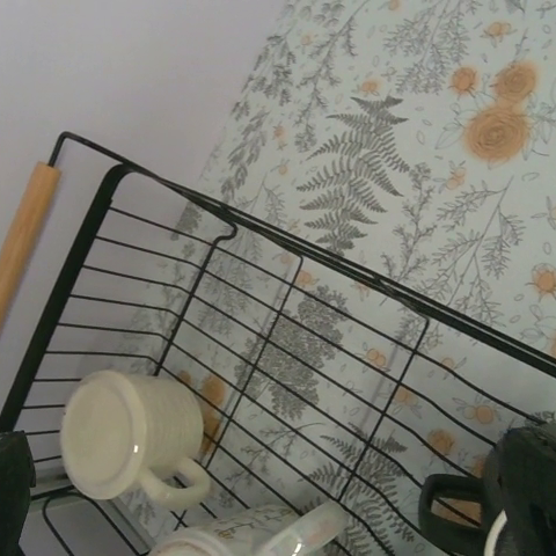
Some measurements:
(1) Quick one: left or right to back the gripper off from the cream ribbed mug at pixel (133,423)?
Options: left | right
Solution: right
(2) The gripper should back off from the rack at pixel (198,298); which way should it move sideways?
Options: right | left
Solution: right
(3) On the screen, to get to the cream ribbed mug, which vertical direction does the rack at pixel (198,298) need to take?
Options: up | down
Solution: down
